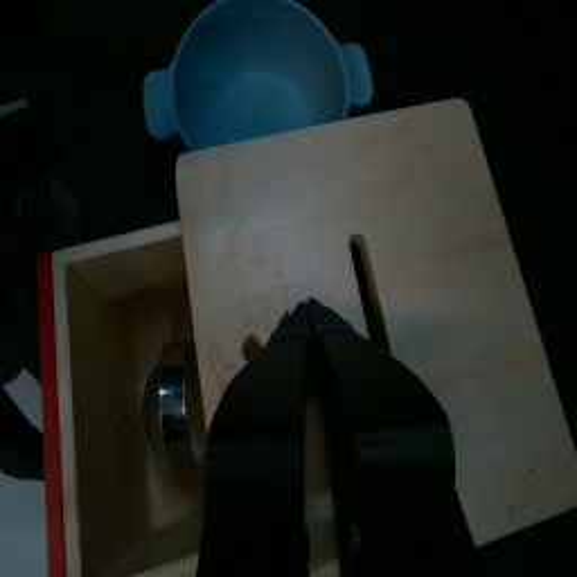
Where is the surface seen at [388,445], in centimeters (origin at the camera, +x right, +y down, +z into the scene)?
(2.1, 2.4, 7.1)

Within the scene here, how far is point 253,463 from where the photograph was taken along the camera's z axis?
0.234 feet

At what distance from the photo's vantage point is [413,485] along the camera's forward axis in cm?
7.1

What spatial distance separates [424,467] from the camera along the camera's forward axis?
0.233ft

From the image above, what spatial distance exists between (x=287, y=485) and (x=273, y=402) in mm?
15

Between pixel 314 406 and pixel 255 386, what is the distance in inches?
2.12

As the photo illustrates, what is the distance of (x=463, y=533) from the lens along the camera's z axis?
0.066 meters

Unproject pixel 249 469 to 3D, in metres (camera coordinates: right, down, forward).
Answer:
(-0.008, 0.027, 0.071)

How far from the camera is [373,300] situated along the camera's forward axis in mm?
158

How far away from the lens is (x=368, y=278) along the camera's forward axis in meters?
0.159

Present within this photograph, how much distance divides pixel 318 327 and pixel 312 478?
0.047m

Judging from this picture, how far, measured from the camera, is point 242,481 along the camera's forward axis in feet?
0.234

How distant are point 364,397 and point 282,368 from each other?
2.3 cm

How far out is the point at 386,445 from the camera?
7.1cm

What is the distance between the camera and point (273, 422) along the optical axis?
76 millimetres

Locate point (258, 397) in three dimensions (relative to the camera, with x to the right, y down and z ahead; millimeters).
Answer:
(-7, 19, 83)
